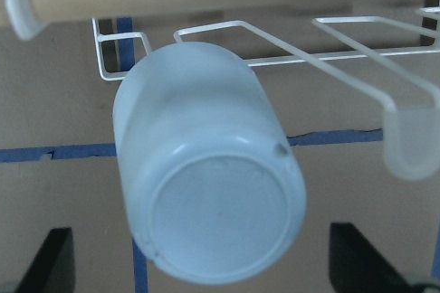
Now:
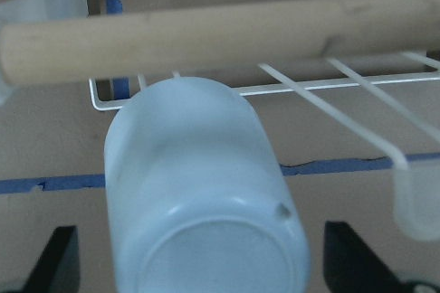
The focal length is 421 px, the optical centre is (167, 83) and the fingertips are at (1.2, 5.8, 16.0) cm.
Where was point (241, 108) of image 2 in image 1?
[242, 68]
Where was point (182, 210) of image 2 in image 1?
[188, 147]
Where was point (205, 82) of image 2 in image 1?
[207, 46]
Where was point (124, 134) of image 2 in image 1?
[133, 90]
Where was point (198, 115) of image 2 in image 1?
[203, 71]
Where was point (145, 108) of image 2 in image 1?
[153, 67]
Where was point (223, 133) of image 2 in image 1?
[226, 86]
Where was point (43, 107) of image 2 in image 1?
[52, 78]
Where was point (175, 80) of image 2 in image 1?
[178, 44]
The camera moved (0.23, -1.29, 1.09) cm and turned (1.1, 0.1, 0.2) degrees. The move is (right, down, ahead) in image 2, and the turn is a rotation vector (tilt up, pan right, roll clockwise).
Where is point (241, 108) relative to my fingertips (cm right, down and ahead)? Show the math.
In image 1: (242, 68)
Lens distortion: small
Corrected for the turn = (242, 68) rotated by (-1.1, -0.1, -0.2) degrees = (241, 76)
Disparity in y = 76 - 108 = -32 px
Pixels from centre = 76 - 83 = -7 px
Depth = (focal length * move down - pixels from centre * move ahead) / disparity = (421 * (-1.29) - (-7) * 1.09) / (-32) = (-543.09 - (-7.63)) / (-32) = -535.46 / (-32) = 16.7 cm
Right of the camera = (x - centre x) * depth / focal length = (241 - 167) * 16.7 / 421 = 2.9 cm
Down from the camera = (y - centre y) * depth / focal length = (108 - 83) * 16.7 / 421 = 1.0 cm
From the fingertips = (right, down, depth) - fingertips = (2.9, 1.0, 16.7) - (1.2, 5.8, 16.0) = (1.7, -4.8, 0.7) cm
Would the fingertips close on that exact spot? no
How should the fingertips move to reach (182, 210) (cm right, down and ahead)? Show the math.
In image 1: (188, 147)
Lens distortion: small
Corrected for the turn = (188, 147) rotated by (-1.1, -0.1, -0.2) degrees = (188, 155)
Disparity in y = 155 - 210 = -55 px
Pixels from centre = 155 - 83 = 72 px
Depth = (focal length * move down - pixels from centre * move ahead) / disparity = (421 * (-1.29) - 72 * 1.09) / (-55) = (-543.09 - 78.48) / (-55) = -621.57 / (-55) = 11.3 cm
Right of the camera = (x - centre x) * depth / focal length = (182 - 167) * 11.3 / 421 = 0.4 cm
Down from the camera = (y - centre y) * depth / focal length = (210 - 83) * 11.3 / 421 = 3.4 cm
From the fingertips = (right, down, depth) - fingertips = (0.4, 3.4, 11.3) - (1.2, 5.8, 16.0) = (-0.8, -2.4, -4.7) cm
Would the fingertips close on that exact spot? no
